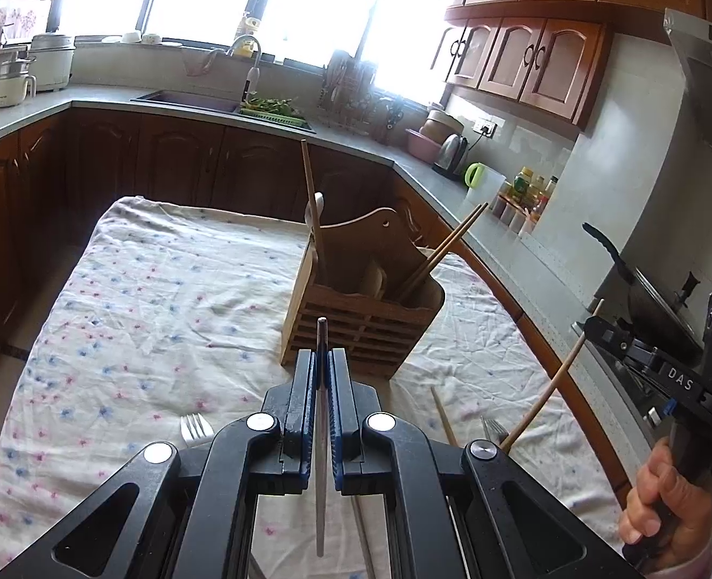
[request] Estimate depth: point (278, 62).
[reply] That's 141.3 cm.
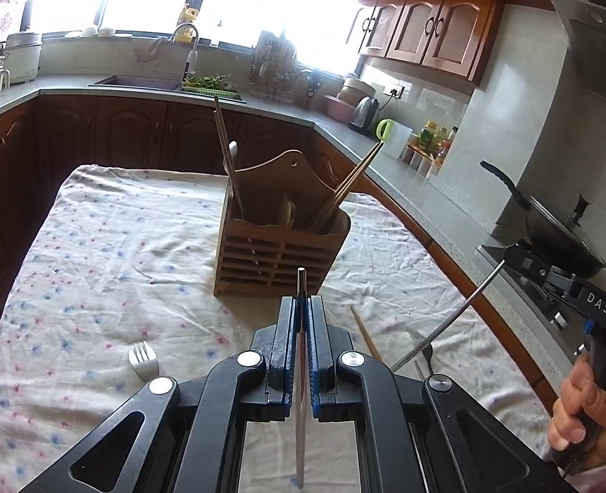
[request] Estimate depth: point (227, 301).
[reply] That's 35.3 cm.
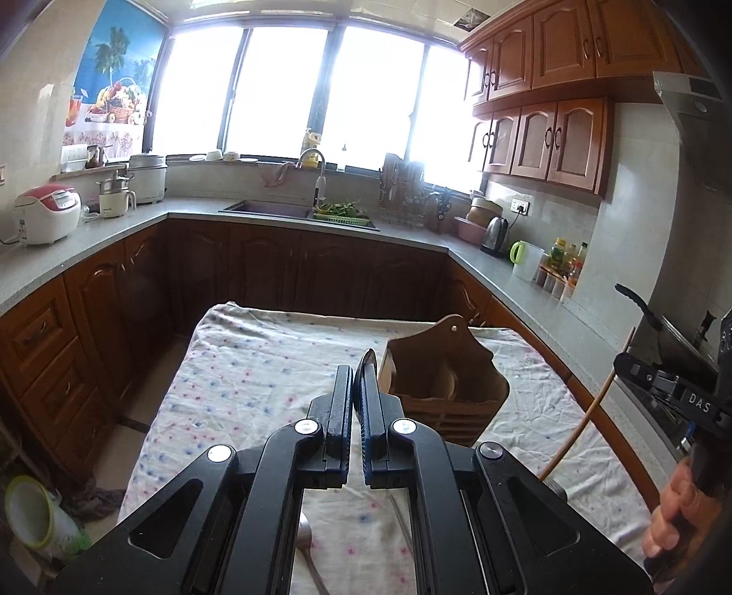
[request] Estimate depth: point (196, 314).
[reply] That's 138.4 cm.
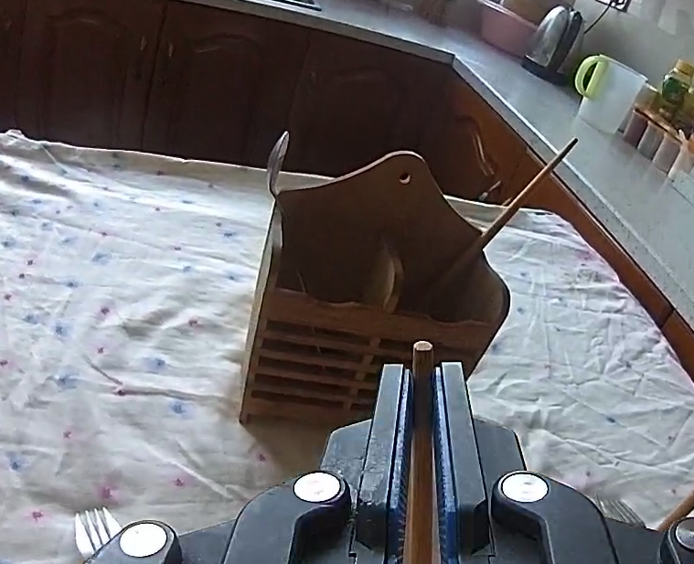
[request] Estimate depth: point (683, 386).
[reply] That's 53.6 cm.
